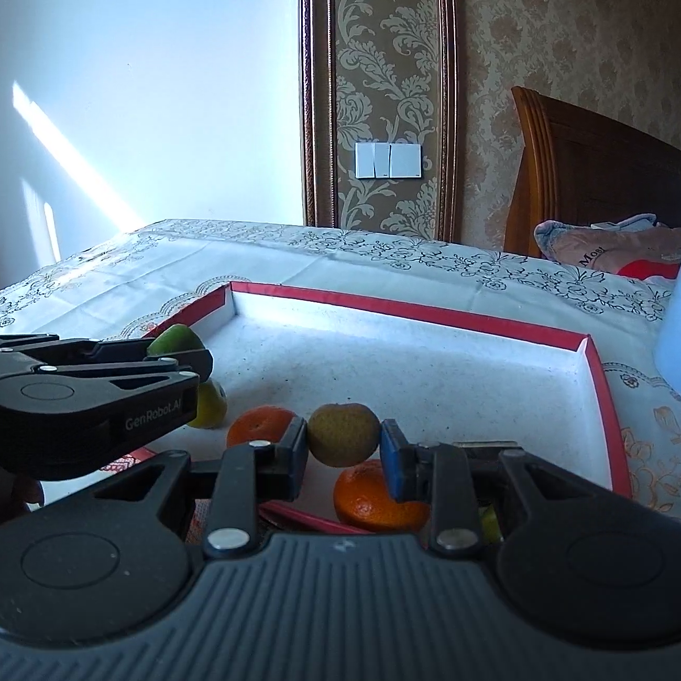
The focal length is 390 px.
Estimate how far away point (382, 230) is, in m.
0.995
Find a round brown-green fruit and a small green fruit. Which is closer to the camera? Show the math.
Round brown-green fruit: at (344, 434), depth ≈ 13.4 cm
Small green fruit: at (210, 393), depth ≈ 22.5 cm
Comparison: 13.4 < 22.5
Answer: round brown-green fruit
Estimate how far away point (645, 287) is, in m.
0.436
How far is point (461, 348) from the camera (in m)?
0.296
